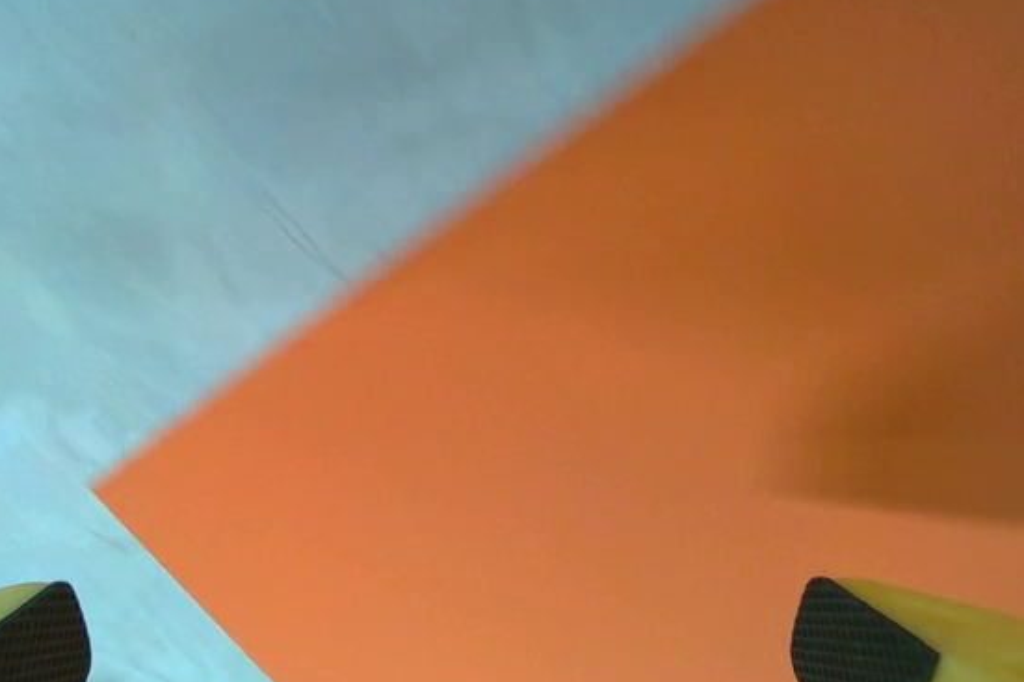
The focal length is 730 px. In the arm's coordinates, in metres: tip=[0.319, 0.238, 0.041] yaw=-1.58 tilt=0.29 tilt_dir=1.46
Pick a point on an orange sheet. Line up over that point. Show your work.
Orange sheet: at (497, 517)
Spot straight below the gripper: (492, 477)
Gap right in the image ≈ 0.001 m
Gap up in the image ≈ -0.008 m
Image right, in the arm's axes = (cos(yaw), sin(yaw)) = (cos(-1.58), sin(-1.58)) = (-0.009, -1.000)
Image up, in the arm's axes = (-sin(yaw), cos(yaw)) = (1.000, -0.009)
Move = gap right × image right + gap up × image up = 0.001 × (-0.009, -1.000) + (-0.008) × (1.000, -0.009) = (-0.008, -0.001) m
Goal = tip + move = (0.319, 0.238) + (-0.008, -0.001) = (0.311, 0.237) m
Distance to move = √((-0.008)² + (-0.001)²) = 0.008 m
Lined up to begin with (within 0.02 m)? 0.008 < 0.02, so yes
